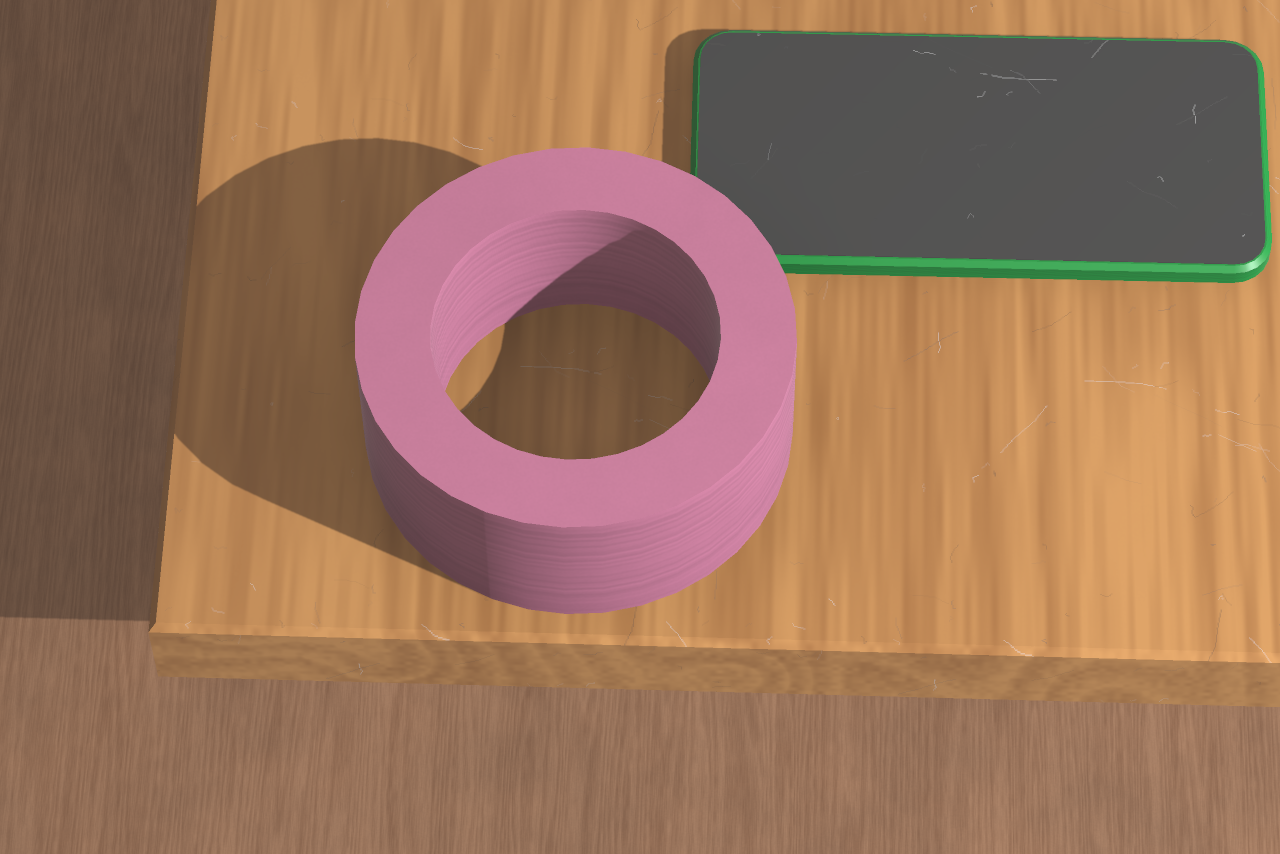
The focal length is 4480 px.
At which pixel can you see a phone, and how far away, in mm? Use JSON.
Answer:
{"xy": [990, 153], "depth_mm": 1244}

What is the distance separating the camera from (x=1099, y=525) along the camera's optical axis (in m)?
1.20

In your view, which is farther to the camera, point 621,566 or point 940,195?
point 940,195

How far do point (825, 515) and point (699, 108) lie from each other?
0.13 m

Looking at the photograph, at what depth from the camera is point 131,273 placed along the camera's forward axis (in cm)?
206.9

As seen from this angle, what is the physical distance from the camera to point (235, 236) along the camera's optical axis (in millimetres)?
1242

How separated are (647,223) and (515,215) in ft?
0.12

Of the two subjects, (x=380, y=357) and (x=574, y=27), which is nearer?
(x=380, y=357)

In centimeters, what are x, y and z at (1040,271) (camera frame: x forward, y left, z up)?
(122.8, -11.0, 4.3)

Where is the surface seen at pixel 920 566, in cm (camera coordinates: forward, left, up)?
(118.9, -7.4, -3.7)

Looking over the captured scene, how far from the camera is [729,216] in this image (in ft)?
3.90

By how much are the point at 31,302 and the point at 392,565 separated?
0.90 metres

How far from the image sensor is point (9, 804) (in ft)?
6.35

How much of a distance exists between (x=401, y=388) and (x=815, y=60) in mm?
175

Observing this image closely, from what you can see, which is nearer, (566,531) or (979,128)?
(566,531)

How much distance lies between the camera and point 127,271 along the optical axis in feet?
6.79

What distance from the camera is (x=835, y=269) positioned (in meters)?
1.23

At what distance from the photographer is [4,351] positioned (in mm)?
2048
